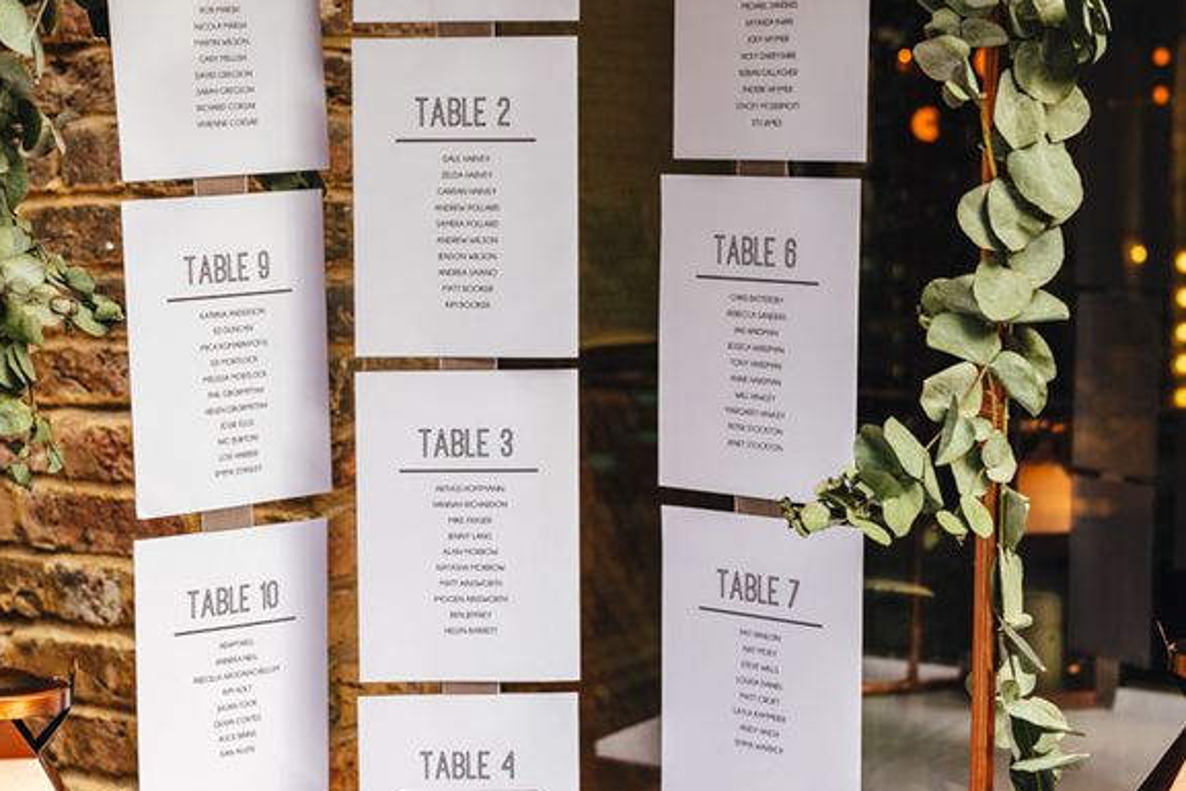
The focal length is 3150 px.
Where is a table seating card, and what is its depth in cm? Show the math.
Location: (227, 348)
Edge pixels: (227, 198), (227, 508)
Size in the image = 508 − 198 = 310 px
Physical size ≈ 20.9 cm
Depth = focal length × physical size / size in the image = 3150 × 20.9 / 310 = 212.4 cm
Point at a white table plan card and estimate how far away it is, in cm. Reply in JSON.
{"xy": [761, 674], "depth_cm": 207.9}
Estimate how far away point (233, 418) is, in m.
2.136
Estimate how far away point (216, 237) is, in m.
2.117
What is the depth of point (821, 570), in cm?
205.0
